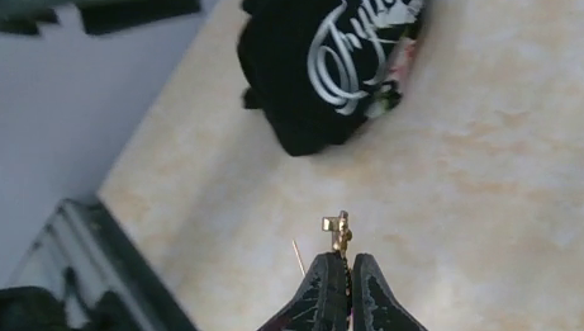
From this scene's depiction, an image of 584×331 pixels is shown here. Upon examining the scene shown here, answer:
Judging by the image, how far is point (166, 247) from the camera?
2.000ft

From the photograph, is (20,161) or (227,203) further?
(20,161)

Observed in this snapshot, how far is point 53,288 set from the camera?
2.376 ft

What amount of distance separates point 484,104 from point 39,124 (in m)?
0.571

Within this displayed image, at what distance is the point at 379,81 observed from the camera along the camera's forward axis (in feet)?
1.465

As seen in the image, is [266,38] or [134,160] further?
[134,160]

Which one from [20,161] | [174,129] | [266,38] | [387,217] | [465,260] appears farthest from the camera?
[20,161]

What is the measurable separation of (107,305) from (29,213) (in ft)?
0.762

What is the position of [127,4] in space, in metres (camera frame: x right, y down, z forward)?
(-0.098, -0.097, 0.350)

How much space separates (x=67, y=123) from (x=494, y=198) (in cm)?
58.4

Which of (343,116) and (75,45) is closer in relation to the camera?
(343,116)

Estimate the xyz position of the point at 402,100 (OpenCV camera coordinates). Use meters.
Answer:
(0.097, -0.056, 0.473)

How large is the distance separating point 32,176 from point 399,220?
541mm

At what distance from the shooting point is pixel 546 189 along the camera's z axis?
35.8cm

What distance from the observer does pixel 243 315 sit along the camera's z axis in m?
0.499

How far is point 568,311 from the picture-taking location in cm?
32.0

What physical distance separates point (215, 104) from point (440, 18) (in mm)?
284

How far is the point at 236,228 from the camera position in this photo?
0.549 meters

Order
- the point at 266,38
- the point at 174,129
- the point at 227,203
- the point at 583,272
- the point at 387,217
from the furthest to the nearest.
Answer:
the point at 174,129 > the point at 227,203 > the point at 266,38 > the point at 387,217 > the point at 583,272

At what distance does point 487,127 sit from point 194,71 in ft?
1.356

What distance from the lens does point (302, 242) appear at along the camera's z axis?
0.486m

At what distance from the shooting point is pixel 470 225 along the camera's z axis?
15.21 inches

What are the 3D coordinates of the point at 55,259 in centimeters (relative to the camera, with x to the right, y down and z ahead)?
(-30.4, 12.3, 74.9)
